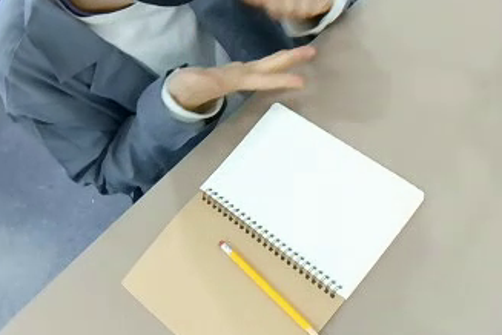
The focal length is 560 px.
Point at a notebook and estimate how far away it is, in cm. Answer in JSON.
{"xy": [303, 205], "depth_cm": 59.4}
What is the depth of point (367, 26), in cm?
66.4
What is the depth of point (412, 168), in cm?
57.9
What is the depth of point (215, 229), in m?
0.610
